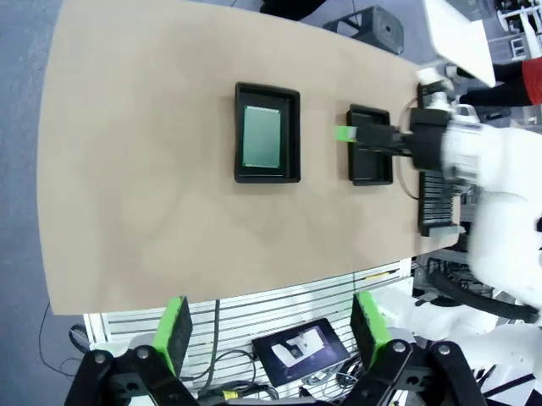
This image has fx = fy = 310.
range offset the spot at pixel x=418, y=204 behind the spot at pixel x=55, y=237 ... 0.406 m
range offset the spot at pixel x=410, y=45 behind the spot at pixel x=378, y=338 ... 1.957 m
range offset the spot at pixel x=133, y=320 behind the spot at pixel x=223, y=31 ... 0.086 m
the spot at pixel x=228, y=38 depth value ... 0.545 m
d(the spot at pixel x=410, y=45, the spot at pixel x=55, y=237) ... 2.604 m
range the spot at pixel x=133, y=320 to the spot at pixel x=378, y=338 ... 0.670 m
spatial distance the spot at pixel x=223, y=31 to the spot at pixel x=228, y=38 ... 0.018 m
